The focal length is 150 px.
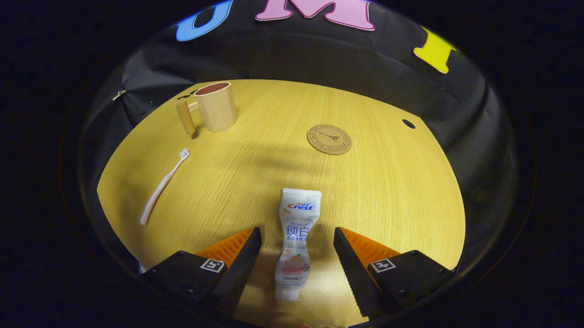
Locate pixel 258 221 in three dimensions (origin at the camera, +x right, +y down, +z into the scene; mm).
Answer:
(-43, 76, 170)

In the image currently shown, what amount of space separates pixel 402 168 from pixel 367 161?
3.45 inches

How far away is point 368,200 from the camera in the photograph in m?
0.197

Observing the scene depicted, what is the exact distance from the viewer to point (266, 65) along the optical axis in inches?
16.58

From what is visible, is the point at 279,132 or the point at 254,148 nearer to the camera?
the point at 254,148

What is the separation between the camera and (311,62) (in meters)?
0.379

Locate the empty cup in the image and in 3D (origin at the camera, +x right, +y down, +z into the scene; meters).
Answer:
(215, 105), at (-0.141, -0.128, 0.218)

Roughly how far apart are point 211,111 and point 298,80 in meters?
0.400

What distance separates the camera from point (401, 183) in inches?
8.61

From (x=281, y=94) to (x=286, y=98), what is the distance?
0.104 ft

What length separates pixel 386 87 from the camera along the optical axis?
375mm

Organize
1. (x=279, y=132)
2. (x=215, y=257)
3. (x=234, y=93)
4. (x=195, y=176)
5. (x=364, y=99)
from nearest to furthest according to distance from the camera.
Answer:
(x=215, y=257), (x=195, y=176), (x=279, y=132), (x=234, y=93), (x=364, y=99)

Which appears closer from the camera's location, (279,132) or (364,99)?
(279,132)

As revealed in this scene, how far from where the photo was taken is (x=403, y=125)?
35.8 cm

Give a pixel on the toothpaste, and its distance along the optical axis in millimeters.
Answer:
(294, 241), 138 millimeters

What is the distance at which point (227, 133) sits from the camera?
0.269 m

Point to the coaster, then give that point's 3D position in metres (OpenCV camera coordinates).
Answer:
(329,140), at (0.069, -0.061, 0.271)

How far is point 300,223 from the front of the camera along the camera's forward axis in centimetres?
15.1

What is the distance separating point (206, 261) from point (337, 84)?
608 millimetres

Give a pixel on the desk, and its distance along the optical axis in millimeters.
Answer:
(411, 191), 208 millimeters

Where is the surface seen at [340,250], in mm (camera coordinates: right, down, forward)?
(45, 88, 113)
